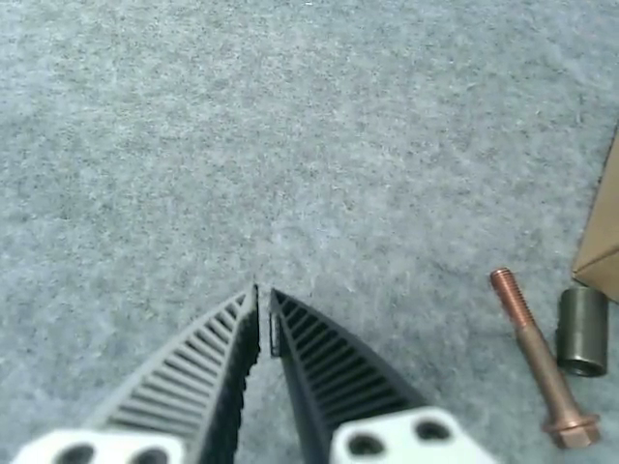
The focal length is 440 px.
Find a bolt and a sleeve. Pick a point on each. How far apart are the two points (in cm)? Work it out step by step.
Bolt: pixel (537, 361), depth ≈ 17.4 cm
Sleeve: pixel (582, 332), depth ≈ 17.5 cm
Gap in the image plane ≈ 2.2 cm
Depth gap = 17.5 - 17.4 = 0.1 cm
Distance = √(gap in the image plane² + depth gap²) = √(2.2² + 0.1²) = 2.2 cm
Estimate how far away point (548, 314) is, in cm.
19.7
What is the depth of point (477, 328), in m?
0.19
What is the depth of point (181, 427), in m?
0.08
